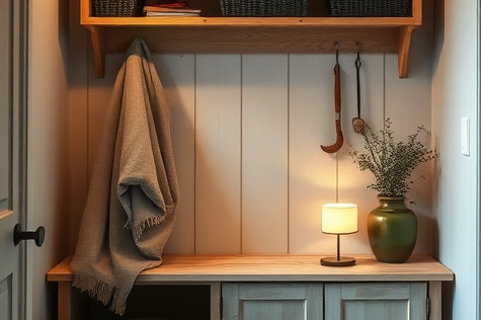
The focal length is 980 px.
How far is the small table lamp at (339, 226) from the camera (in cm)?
351.8
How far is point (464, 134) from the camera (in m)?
3.15
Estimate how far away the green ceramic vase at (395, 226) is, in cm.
357.6
